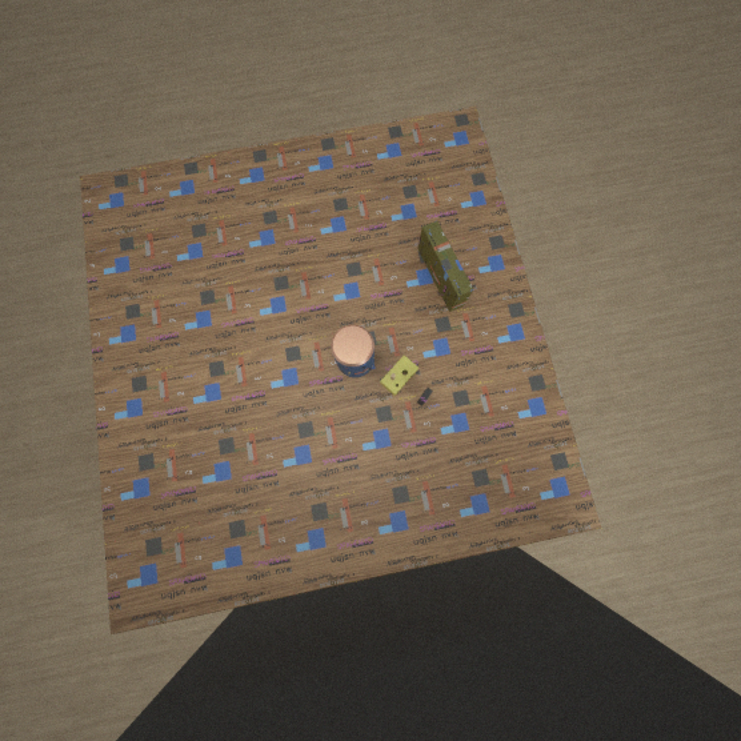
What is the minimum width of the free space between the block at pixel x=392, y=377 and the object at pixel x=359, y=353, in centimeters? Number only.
3
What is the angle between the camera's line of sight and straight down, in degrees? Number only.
12
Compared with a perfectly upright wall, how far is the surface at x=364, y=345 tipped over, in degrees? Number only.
88
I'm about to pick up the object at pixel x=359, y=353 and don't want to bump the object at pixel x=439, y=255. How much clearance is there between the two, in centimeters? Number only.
17
